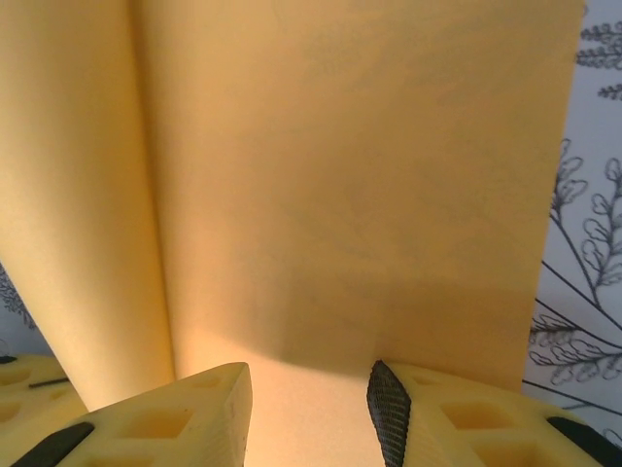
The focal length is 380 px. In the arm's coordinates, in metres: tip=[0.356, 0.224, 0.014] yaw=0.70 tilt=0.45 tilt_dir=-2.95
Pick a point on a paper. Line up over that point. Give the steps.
Paper: at (339, 176)
Spot straight below the gripper: (324, 368)
Offset right in the picture ≈ 0.005 m
Offset up in the picture ≈ 0.049 m
Picture right, in the arm's axes = (cos(yaw), sin(yaw)) = (cos(0.70), sin(0.70)) = (0.765, 0.644)
Picture up, in the arm's axes = (-sin(yaw), cos(yaw)) = (-0.644, 0.765)
Move = offset right × picture right + offset up × picture up = 0.005 × (0.765, 0.644) + 0.049 × (-0.644, 0.765) = (-0.028, 0.041) m
Target = tip + move = (0.356, 0.224) + (-0.028, 0.041) = (0.328, 0.265) m
Distance to move = √((-0.028)² + 0.041²) = 0.050 m
Lined up to begin with (within 0.02 m)? 0.050 ≥ 0.02, so no
